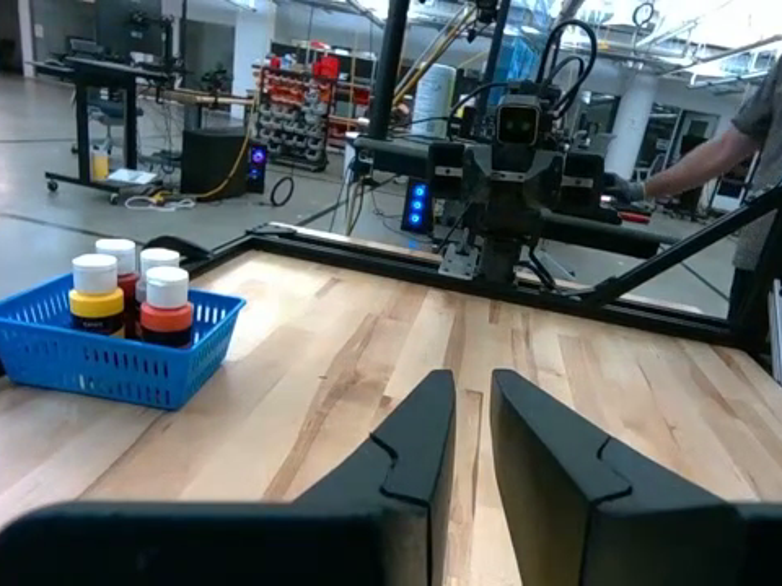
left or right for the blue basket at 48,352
Left
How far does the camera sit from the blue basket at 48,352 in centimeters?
~36.2 cm
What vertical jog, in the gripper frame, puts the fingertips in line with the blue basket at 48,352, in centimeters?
10.4 cm down
